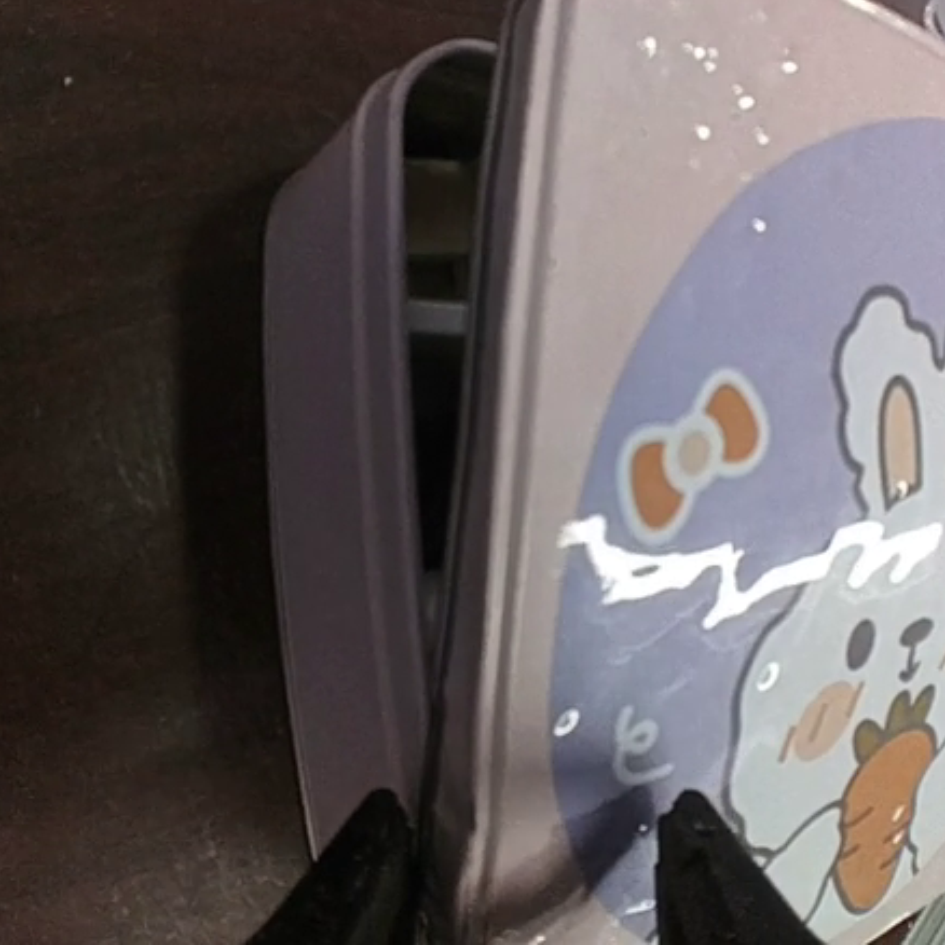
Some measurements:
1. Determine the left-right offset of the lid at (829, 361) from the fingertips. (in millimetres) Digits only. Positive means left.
-38
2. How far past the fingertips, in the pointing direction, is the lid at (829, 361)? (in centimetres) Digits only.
2.4
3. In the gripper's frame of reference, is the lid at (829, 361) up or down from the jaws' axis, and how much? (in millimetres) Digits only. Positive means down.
-60
